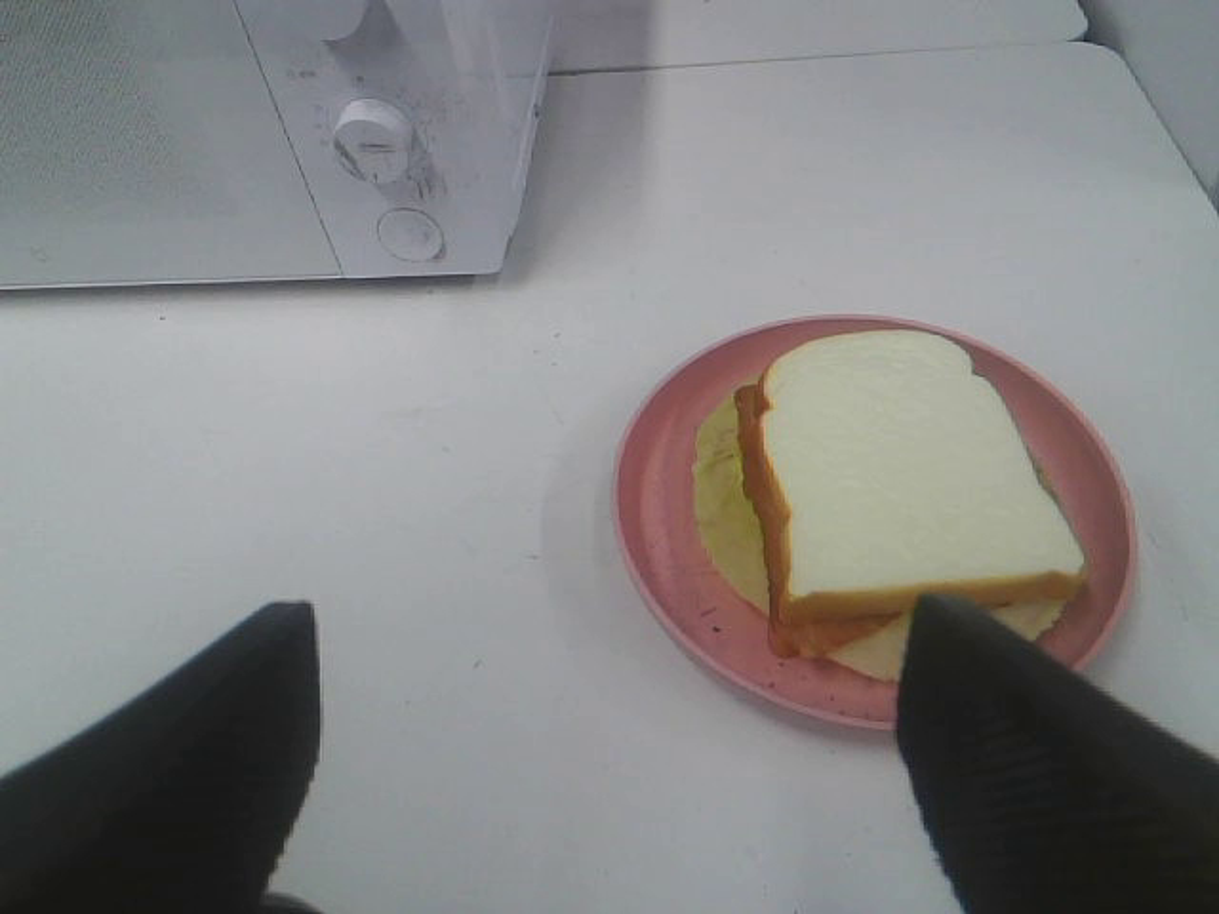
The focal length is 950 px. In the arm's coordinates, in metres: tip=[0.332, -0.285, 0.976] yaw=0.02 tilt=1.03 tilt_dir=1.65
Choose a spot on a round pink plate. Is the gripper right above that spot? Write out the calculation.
Round pink plate: at (658, 496)
Where the gripper would land: below the picture
Error right in the picture: about 0.005 m
Error up in the picture: about 0.185 m
Picture right, in the arm's axes = (cos(yaw), sin(yaw)) = (cos(0.02), sin(0.02)) = (1.000, 0.020)
Picture up, in the arm's axes = (-sin(yaw), cos(yaw)) = (-0.020, 1.000)
Move = error right * picture right + error up * picture up = 0.005 * (1.000, 0.020) + 0.185 * (-0.020, 1.000) = (0.001, 0.185) m
New position = tip + move = (0.332, -0.285) + (0.001, 0.185) = (0.333, -0.100) m
Distance to move = sqrt(0.001^2 + 0.185^2) = 0.185 m
Lined up (within 0.02 m)? 0.185 >= 0.02, so no
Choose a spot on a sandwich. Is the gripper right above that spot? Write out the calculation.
Sandwich: at (896, 478)
Where the gripper would land: below the picture
Error right in the picture: about 0.097 m
Error up in the picture: about 0.159 m
Picture right, in the arm's axes = (cos(yaw), sin(yaw)) = (cos(0.02), sin(0.02)) = (1.000, 0.020)
Picture up, in the arm's axes = (-sin(yaw), cos(yaw)) = (-0.020, 1.000)
Move = error right * picture right + error up * picture up = 0.097 * (1.000, 0.020) + 0.159 * (-0.020, 1.000) = (0.094, 0.161) m
New position = tip + move = (0.332, -0.285) + (0.094, 0.161) = (0.426, -0.124) m
Distance to move = sqrt(0.094^2 + 0.161^2) = 0.186 m
Lined up (within 0.02 m)? 0.186 >= 0.02, so no
